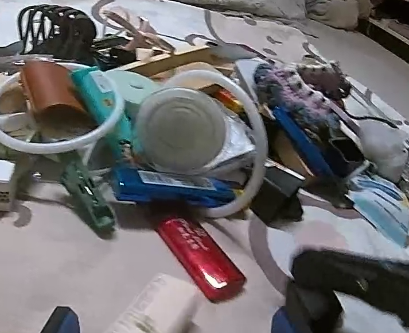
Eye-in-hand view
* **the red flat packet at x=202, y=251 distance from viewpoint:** 167 mm
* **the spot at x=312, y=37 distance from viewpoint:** 928 mm
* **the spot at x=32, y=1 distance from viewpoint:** 410 mm
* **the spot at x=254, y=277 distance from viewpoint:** 170 mm
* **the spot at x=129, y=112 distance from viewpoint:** 211 mm
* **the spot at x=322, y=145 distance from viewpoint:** 259 mm
